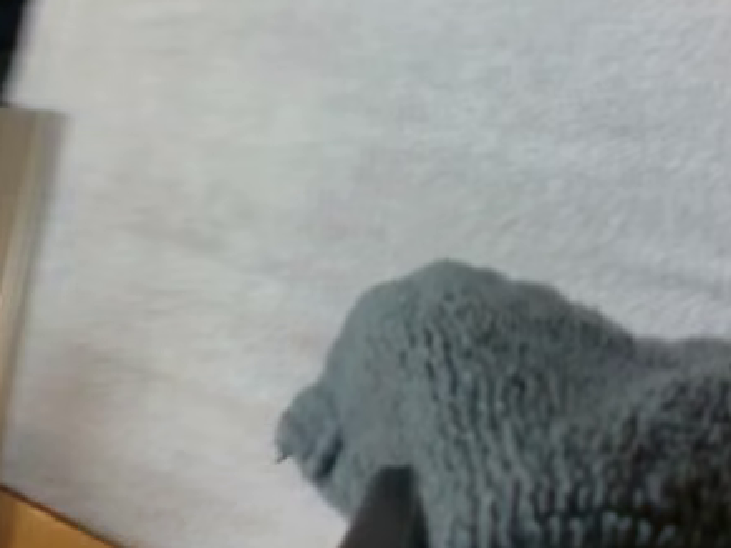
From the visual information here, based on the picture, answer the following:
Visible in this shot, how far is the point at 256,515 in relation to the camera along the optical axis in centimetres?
54.9

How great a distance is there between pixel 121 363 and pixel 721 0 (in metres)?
0.409

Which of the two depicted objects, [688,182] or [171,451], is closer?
[688,182]

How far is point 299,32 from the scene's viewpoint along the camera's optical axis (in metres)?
0.553

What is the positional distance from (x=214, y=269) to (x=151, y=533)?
163 millimetres

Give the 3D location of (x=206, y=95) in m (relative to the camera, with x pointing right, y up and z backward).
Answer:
(-0.093, 0.105, -0.599)

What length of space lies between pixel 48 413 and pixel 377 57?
1.110ft

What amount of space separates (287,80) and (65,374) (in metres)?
0.257

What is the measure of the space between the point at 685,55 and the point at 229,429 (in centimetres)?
31.4

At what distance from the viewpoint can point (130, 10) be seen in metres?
0.653

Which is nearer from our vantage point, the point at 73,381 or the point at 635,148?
the point at 635,148

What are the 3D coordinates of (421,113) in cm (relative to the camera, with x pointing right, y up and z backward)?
(2.8, 7.9, -49.4)

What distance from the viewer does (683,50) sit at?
1.334 feet

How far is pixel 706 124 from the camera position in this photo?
39.8 centimetres

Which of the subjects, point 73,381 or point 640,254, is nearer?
point 640,254

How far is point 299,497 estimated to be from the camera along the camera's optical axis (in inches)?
20.82

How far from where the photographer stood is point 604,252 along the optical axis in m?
0.424

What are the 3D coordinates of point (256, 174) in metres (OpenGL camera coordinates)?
(-0.061, 0.056, -0.566)

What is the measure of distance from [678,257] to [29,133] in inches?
18.44

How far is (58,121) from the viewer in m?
0.695

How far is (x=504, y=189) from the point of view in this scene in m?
0.459
